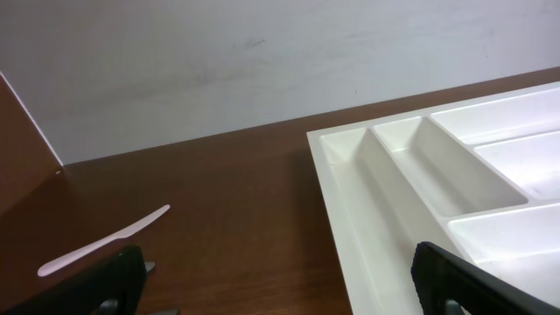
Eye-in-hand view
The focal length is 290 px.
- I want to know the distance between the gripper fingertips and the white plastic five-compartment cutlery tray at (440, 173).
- That's about 34.0 cm.
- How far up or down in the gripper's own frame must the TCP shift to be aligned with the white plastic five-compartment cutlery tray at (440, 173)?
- Shift 10.6 cm down.
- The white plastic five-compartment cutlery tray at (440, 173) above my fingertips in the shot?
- Yes.
